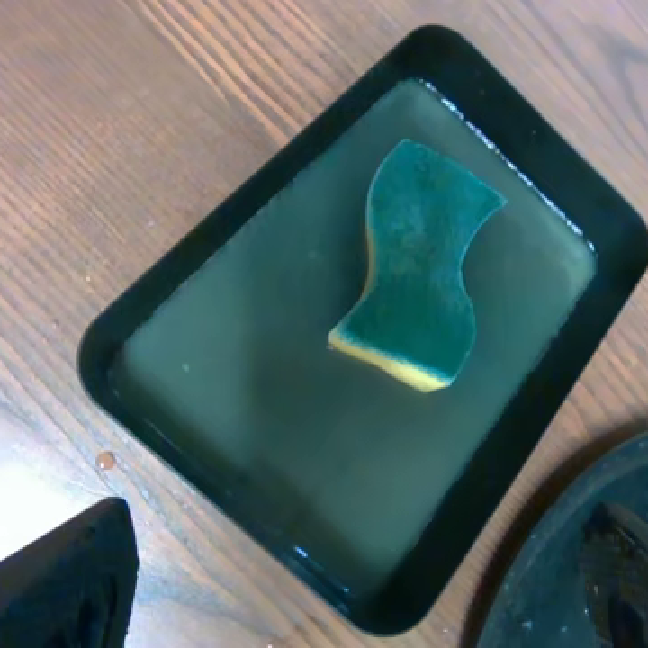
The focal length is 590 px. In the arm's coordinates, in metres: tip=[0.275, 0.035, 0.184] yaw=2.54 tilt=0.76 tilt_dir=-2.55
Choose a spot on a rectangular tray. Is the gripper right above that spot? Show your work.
Rectangular tray: at (207, 366)
Going straight down, the gripper lands at: (220, 490)
Offset right in the picture ≈ -0.009 m
Offset up in the picture ≈ 0.057 m
Picture right, in the arm's axes = (cos(yaw), sin(yaw)) = (cos(2.54), sin(2.54)) = (-0.824, 0.566)
Picture up, in the arm's axes = (-sin(yaw), cos(yaw)) = (-0.566, -0.824)
Move = offset right × picture right + offset up × picture up = -0.009 × (-0.824, 0.566) + 0.057 × (-0.566, -0.824) = (-0.025, -0.052) m
Goal = tip + move = (0.275, 0.035) + (-0.025, -0.052) = (0.250, -0.017) m
Length of the move = √((-0.025)² + (-0.052)²) = 0.058 m
Lined up (within 0.02 m)? 0.058 ≥ 0.02, so no
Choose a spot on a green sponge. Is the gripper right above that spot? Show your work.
Green sponge: at (404, 330)
Going straight down, the gripper lands at: (220, 490)
Offset right in the picture ≈ 0.079 m
Offset up in the picture ≈ 0.076 m
Picture right, in the arm's axes = (cos(yaw), sin(yaw)) = (cos(2.54), sin(2.54)) = (-0.824, 0.566)
Picture up, in the arm's axes = (-sin(yaw), cos(yaw)) = (-0.566, -0.824)
Move = offset right × picture right + offset up × picture up = 0.079 × (-0.824, 0.566) + 0.076 × (-0.566, -0.824) = (-0.108, -0.018) m
Goal = tip + move = (0.275, 0.035) + (-0.108, -0.018) = (0.167, 0.017) m
Length of the move = √((-0.108)² + (-0.018)²) = 0.109 m
Lined up (within 0.02 m)? 0.109 ≥ 0.02, so no
